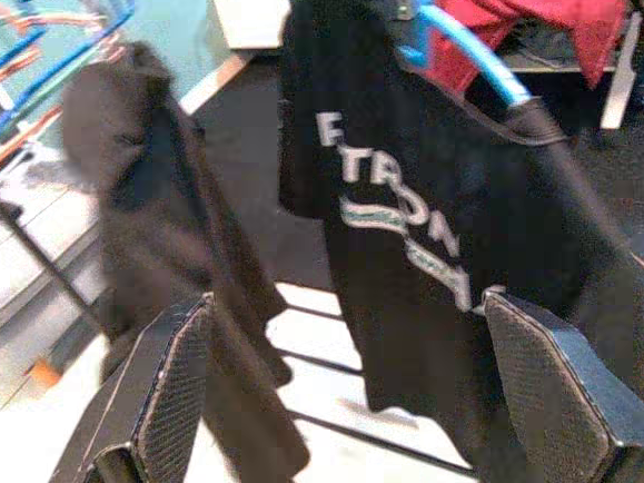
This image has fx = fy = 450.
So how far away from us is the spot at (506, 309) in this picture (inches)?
about 3.8 inches
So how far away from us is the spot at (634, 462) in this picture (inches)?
about 2.6 inches
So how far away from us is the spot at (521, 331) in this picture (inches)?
about 3.6 inches
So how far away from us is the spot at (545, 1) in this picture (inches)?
about 41.1 inches
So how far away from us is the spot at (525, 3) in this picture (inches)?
about 41.1 inches
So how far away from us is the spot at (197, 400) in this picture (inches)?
about 3.6 inches
